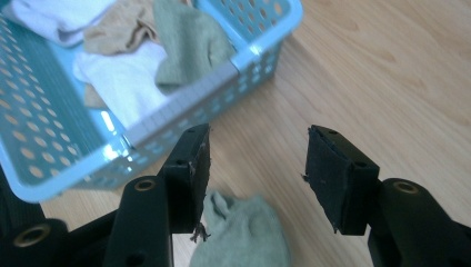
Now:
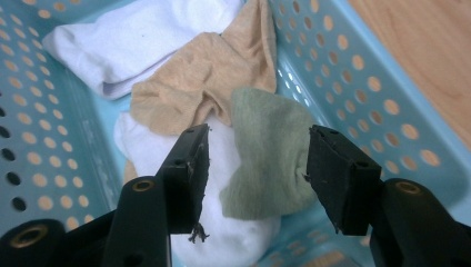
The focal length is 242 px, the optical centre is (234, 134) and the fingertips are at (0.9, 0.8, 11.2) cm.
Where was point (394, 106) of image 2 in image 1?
out of view
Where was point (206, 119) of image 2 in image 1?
[142, 41]
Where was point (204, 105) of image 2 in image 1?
[140, 29]
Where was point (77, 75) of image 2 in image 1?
[35, 32]
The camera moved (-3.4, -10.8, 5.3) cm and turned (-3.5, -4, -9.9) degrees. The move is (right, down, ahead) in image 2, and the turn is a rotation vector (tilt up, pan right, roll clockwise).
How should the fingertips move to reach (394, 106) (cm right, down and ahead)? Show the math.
Match in image 1: out of view, so can't triangulate
Depth: about 12.3 cm
Right of the camera = (x - centre x) * depth / focal length = (394 - 234) * 12.3 / 242 = 8.1 cm
Down from the camera = (y - centre y) * depth / focal length = (106 - 134) * 12.3 / 242 = -1.4 cm
Offset = (right, down, depth) - fingertips = (8.1, -1.4, 12.3) - (0.9, 0.8, 11.2) = (7.2, -2.2, 1.1) cm
Would the fingertips close on that exact spot? no
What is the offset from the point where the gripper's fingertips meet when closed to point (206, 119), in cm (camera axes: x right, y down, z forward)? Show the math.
Match in image 1: (142, 41)
Lens distortion: small
With the camera's turn undone = (142, 41) rotated by (3.5, 4, 9.9) degrees = (177, 13)
Disparity in y = 13 - 119 = -106 px
Pixels from centre = 13 - 134 = -121 px
Depth = (focal length * move down - pixels from centre * move ahead) / disparity = (242 * (-10.8) - (-121) * 5.3) / (-106) = (-2613.6 - (-641.3)) / (-106) = -1972.3 / (-106) = 18.6 cm
Right of the camera = (x - centre x) * depth / focal length = (206 - 234) * 18.6 / 242 = -2.2 cm
Down from the camera = (y - centre y) * depth / focal length = (119 - 134) * 18.6 / 242 = -1.2 cm
Offset = (right, down, depth) - fingertips = (-2.2, -1.2, 18.6) - (0.9, 0.8, 11.2) = (-3.1, -2.0, 7.4) cm
Would the fingertips close on that exact spot? no
